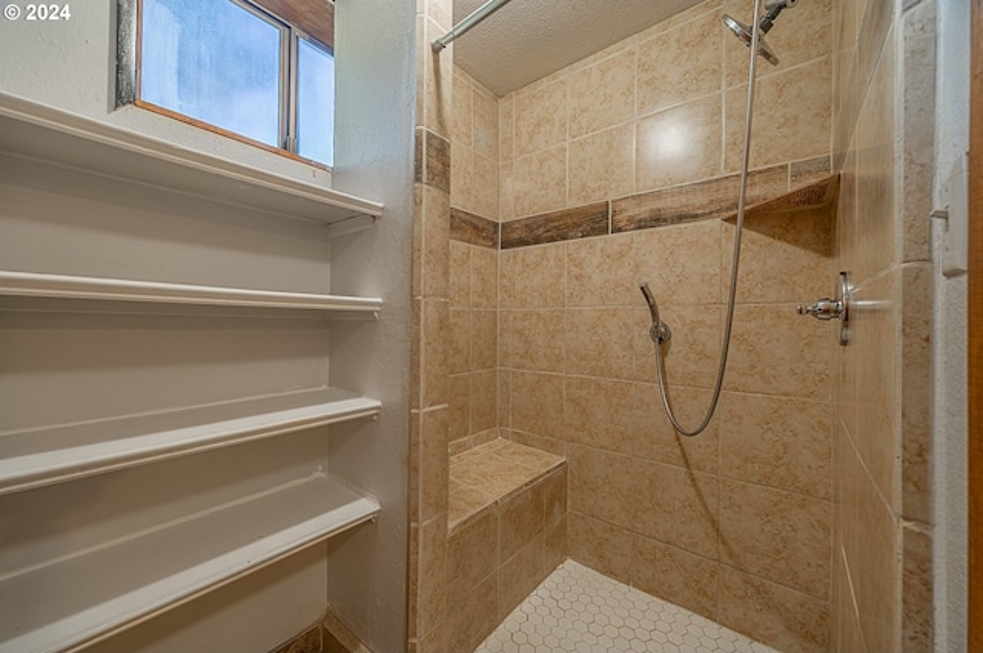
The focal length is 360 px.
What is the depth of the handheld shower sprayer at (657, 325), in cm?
134.3
